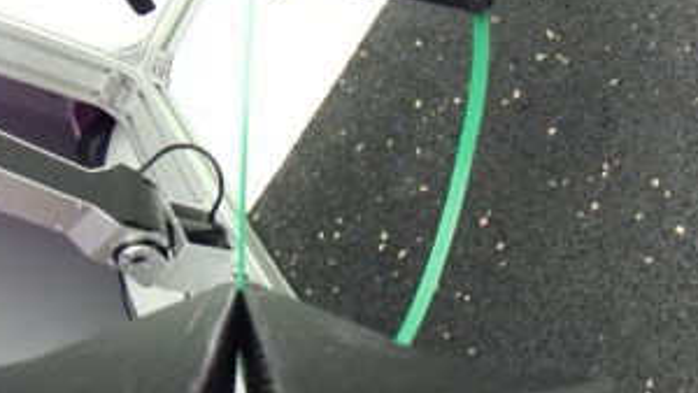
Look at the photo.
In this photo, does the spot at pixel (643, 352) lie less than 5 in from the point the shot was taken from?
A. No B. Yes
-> A
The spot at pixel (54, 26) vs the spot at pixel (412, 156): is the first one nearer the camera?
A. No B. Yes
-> A
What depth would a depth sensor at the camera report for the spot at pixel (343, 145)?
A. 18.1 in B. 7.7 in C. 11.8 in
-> A
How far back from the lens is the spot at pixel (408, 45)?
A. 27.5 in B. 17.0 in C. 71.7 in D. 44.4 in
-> B
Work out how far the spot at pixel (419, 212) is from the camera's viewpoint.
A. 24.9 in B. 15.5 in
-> B
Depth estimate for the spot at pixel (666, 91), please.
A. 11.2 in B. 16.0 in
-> A
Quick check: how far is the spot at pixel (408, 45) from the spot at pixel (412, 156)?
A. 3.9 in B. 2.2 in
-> A
